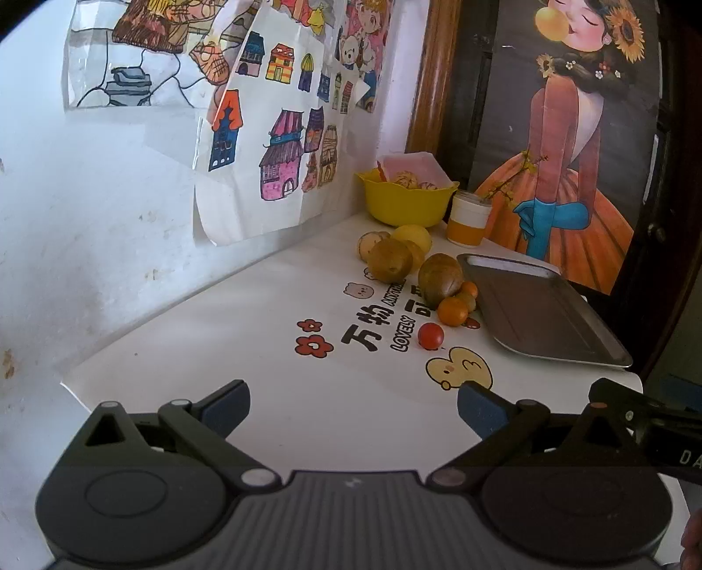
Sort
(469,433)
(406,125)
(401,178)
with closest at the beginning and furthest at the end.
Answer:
(469,433) < (401,178) < (406,125)

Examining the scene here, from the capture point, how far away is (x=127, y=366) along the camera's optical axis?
186 millimetres

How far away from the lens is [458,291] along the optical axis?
1.199 feet

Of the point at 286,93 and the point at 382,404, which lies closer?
the point at 382,404

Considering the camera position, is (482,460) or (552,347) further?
(552,347)

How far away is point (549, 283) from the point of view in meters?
0.498

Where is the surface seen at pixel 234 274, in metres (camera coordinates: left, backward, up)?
(0.131, -0.344, 0.033)

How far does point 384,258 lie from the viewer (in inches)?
14.62

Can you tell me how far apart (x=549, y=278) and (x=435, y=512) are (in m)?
0.578

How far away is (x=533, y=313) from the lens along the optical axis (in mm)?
389

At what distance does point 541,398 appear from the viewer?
0.785 feet

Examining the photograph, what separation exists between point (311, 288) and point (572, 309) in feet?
1.288

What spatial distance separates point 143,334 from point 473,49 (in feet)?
3.485

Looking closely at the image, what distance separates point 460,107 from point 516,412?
3.214ft

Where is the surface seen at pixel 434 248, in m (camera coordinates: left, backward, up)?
(-0.147, -0.572, 0.102)

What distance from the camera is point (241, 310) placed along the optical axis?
284mm

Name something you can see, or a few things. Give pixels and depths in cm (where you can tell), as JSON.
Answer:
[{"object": "yellow bowl", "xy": [405, 202], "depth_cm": 58.5}, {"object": "empty metal tray", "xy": [539, 311], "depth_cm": 39.9}, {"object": "orange-and-white jar", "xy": [468, 219], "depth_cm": 59.8}, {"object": "yellow lemon", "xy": [411, 236]}, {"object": "red tomato", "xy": [430, 336], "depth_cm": 27.8}]

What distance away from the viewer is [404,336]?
0.296 metres
